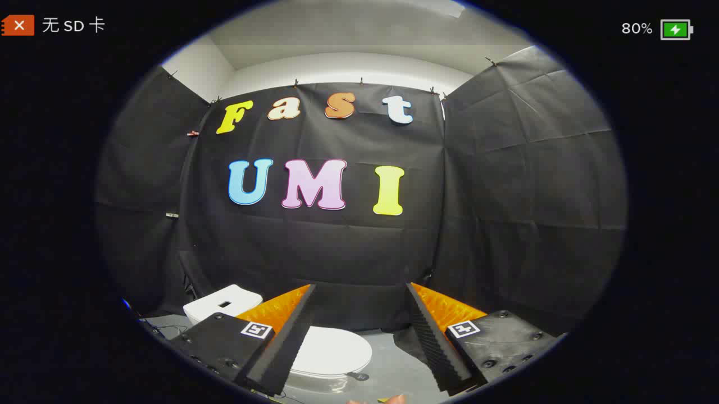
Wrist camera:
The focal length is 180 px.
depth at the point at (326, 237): 0.972 metres
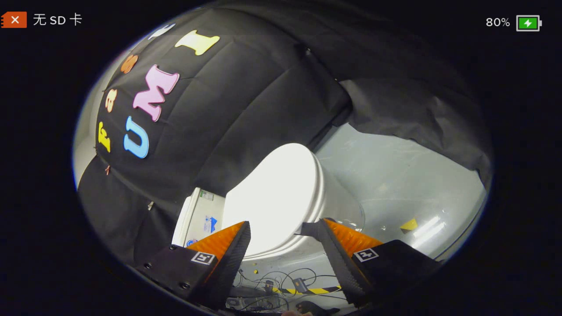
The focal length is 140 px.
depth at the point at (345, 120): 1.047 metres
